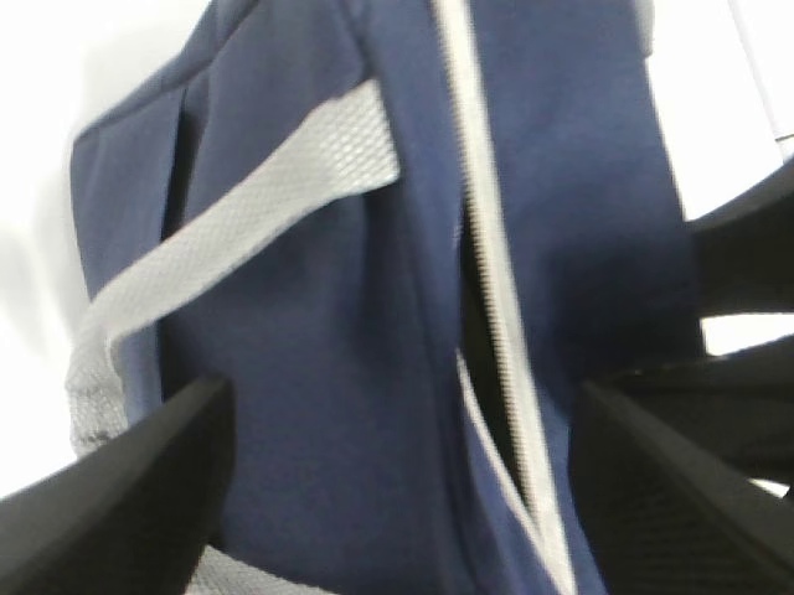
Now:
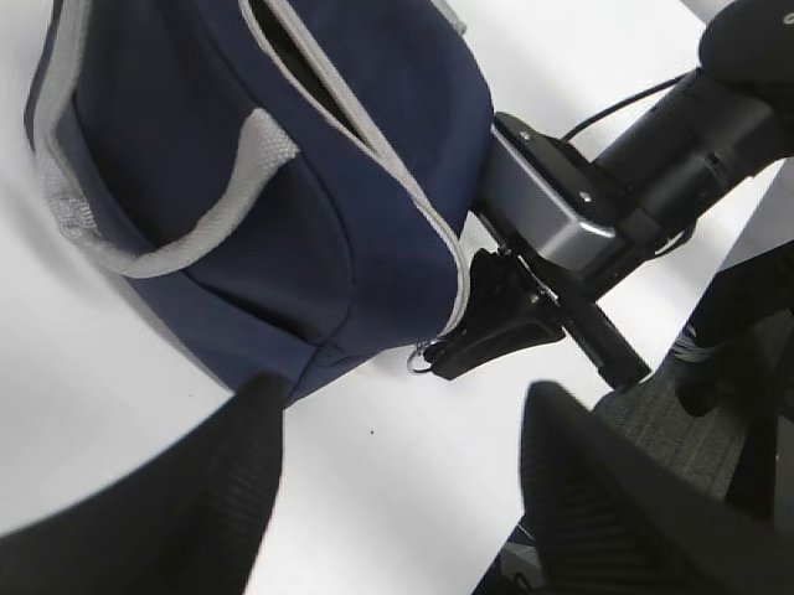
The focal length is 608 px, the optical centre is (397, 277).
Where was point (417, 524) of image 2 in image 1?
out of view
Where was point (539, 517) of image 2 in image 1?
on the gripper
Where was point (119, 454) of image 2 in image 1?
out of view
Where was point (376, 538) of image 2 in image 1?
out of view
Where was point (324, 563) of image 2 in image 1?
out of view
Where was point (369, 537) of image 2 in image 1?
out of view
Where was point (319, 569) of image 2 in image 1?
out of view
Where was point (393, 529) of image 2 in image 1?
out of view
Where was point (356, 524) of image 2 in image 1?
out of view
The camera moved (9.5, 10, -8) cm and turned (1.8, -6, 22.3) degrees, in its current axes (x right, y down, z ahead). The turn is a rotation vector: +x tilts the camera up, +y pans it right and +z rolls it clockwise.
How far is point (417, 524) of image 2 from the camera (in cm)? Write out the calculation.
Same point in image 1: out of view, so can't triangulate
Estimated depth ≈ 34.9 cm
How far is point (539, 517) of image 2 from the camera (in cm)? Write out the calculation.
Same point in image 1: it moves with the camera, so can't triangulate
Estimated depth ≈ 10.6 cm
